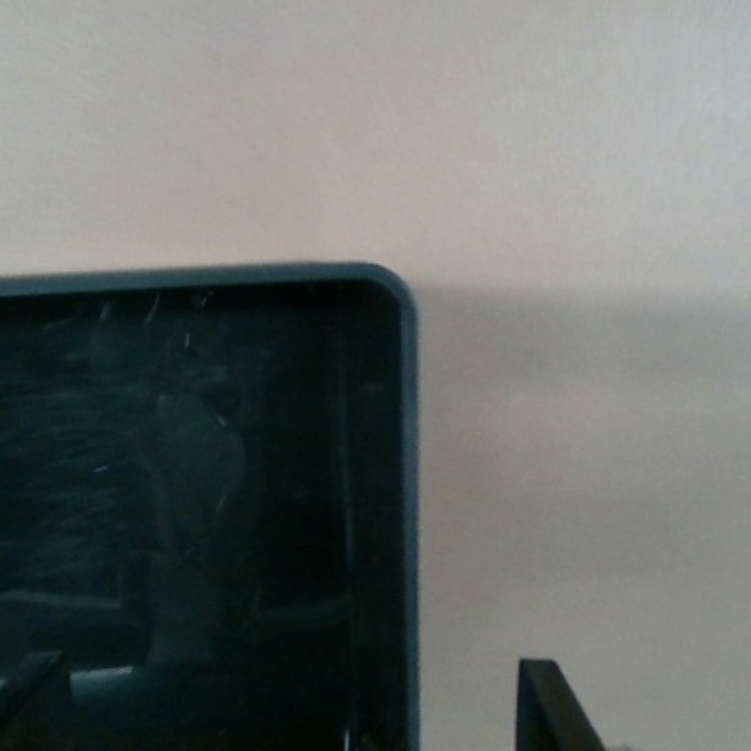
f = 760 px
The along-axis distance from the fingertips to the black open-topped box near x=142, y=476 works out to 12.6cm.
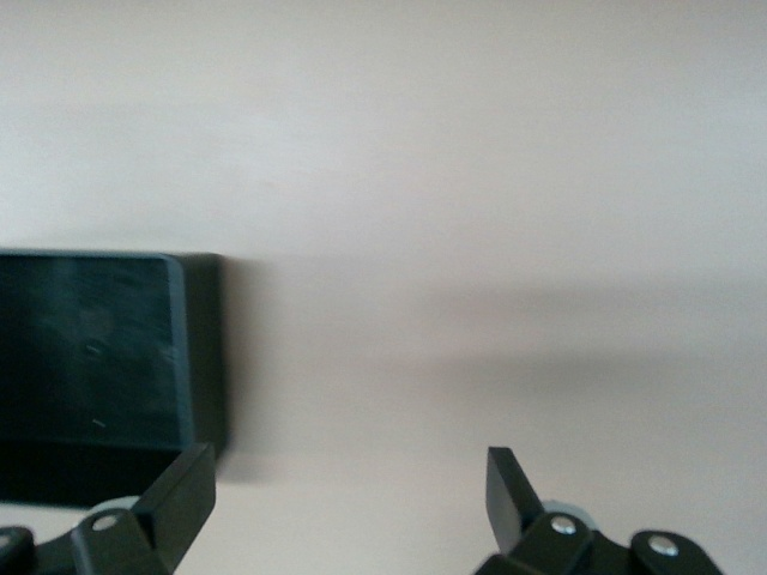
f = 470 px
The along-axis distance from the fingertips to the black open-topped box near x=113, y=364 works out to 33.3cm.
